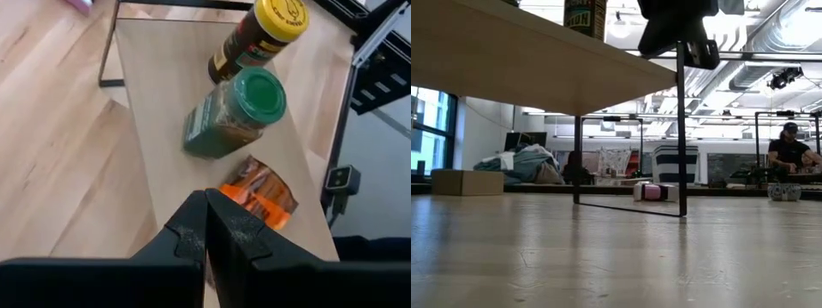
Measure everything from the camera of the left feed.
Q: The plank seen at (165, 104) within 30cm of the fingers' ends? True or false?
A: True.
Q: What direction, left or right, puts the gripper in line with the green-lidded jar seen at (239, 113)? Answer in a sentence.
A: With respect to the fingers, the green-lidded jar seen at (239, 113) is located on the right.
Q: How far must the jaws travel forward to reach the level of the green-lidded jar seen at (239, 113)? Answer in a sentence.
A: Depth-wise, along the approach, the green-lidded jar seen at (239, 113) lies in front of the fingers by 0.125m.
